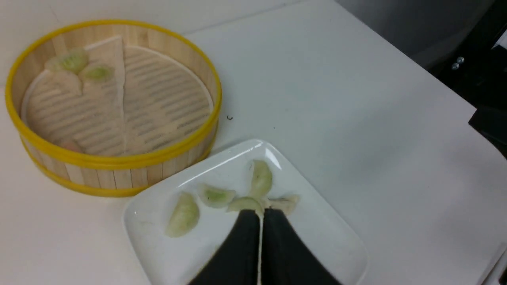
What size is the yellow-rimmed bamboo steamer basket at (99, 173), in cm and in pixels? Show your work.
Real size: about 26.4 cm
Opposite edges: (25, 148), (205, 55)
Apparent size = sqrt((205 - 25)^2 + (148 - 55)^2) = 203 px
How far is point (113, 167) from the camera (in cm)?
39.3
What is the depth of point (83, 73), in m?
0.497
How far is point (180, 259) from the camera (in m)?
0.404
